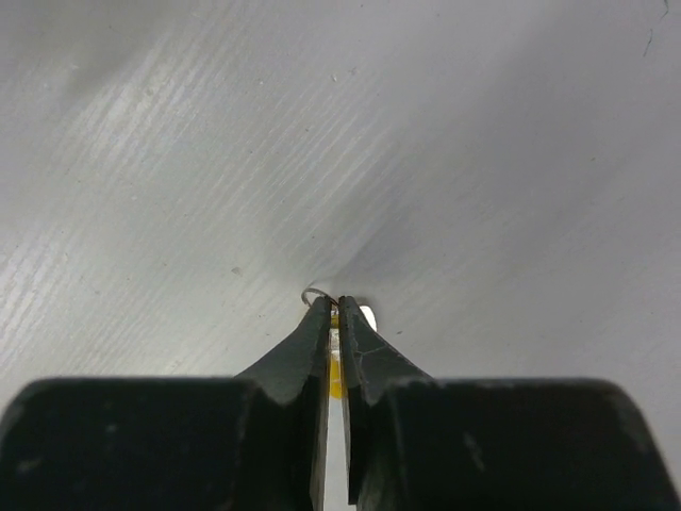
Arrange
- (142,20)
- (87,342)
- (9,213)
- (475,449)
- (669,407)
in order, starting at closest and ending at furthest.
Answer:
1. (475,449)
2. (142,20)
3. (9,213)
4. (87,342)
5. (669,407)

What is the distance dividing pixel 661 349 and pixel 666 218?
65 mm

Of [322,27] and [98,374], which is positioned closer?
[322,27]

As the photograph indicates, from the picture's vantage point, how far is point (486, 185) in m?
0.147

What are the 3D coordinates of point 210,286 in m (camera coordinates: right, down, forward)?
(-0.050, 0.012, 0.161)

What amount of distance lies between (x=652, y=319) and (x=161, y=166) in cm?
20.5

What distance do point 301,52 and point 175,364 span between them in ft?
0.436

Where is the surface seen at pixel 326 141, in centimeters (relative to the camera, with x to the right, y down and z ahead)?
(-0.5, -3.9, 13.8)

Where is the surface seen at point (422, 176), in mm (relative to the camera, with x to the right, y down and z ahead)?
(29, -28, 145)

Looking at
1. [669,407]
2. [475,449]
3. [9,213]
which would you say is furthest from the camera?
[669,407]

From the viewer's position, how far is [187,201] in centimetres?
14.6

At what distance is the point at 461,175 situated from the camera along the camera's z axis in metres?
0.145

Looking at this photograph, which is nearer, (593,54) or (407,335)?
(593,54)

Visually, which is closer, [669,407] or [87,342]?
[87,342]

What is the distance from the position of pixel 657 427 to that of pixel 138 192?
0.258 metres

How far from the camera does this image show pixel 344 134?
0.452 feet

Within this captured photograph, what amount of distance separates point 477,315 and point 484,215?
4.4 cm

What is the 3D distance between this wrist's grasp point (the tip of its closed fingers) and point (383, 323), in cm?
3.1

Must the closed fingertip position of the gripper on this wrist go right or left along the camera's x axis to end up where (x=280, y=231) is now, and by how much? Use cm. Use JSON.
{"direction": "left", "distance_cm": 2.0}

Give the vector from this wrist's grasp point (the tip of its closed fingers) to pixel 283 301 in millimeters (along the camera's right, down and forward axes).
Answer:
(-21, 1, 15)

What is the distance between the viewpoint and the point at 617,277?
0.543 feet

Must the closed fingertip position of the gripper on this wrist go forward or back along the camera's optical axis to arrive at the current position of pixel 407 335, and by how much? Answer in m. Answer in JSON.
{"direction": "forward", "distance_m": 0.024}

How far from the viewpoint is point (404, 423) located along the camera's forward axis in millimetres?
32

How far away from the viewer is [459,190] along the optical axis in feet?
0.484

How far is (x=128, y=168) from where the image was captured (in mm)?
140

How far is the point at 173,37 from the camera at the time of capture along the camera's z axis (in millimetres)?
124

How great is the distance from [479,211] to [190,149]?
103mm
